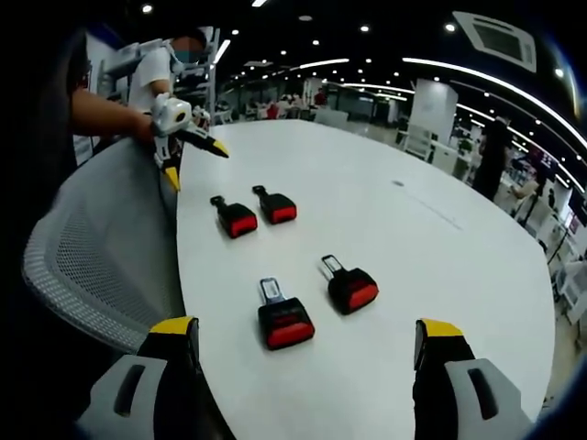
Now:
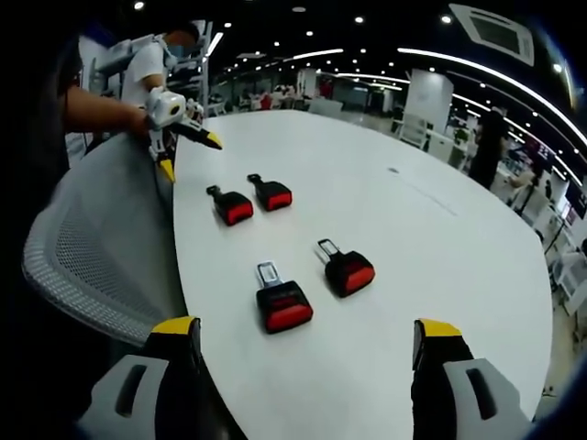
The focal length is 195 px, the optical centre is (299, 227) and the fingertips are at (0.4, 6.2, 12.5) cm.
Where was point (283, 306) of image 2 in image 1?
[285, 324]
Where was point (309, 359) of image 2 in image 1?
[310, 377]
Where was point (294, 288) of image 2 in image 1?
[297, 305]
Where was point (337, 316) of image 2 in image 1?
[340, 333]
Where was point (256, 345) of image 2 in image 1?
[257, 360]
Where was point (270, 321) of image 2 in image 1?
[271, 338]
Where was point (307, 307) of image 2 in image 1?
[309, 325]
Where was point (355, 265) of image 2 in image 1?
[359, 282]
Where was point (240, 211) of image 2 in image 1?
[244, 224]
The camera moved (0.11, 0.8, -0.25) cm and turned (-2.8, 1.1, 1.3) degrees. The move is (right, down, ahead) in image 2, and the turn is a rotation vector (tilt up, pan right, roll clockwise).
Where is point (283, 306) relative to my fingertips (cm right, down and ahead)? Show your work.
In image 1: (285, 324)
Lens distortion: small
Corrected for the turn = (285, 324) rotated by (2.8, -1.1, -1.3) degrees = (284, 313)
Shift in y = 313 - 306 = 7 px, too small to triangulate
Depth ~ 18.2 cm
Right of the camera ~ -1.6 cm
Down from the camera ~ 7.9 cm
Offset = (right, down, depth) - fingertips = (-1.6, 7.9, 18.2) - (0.4, 6.2, 12.5) = (-2.0, 1.7, 5.7) cm
Between the fingers? no
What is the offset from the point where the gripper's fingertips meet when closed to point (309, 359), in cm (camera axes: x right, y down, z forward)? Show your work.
In image 1: (310, 377)
Lens distortion: too large to triangulate
Depth ~ 16.3 cm
Right of the camera ~ 1.0 cm
Down from the camera ~ 13.3 cm
Offset = (right, down, depth) - fingertips = (1.0, 13.3, 16.3) - (0.4, 6.2, 12.5) = (0.6, 7.1, 3.8) cm
Between the fingers? no
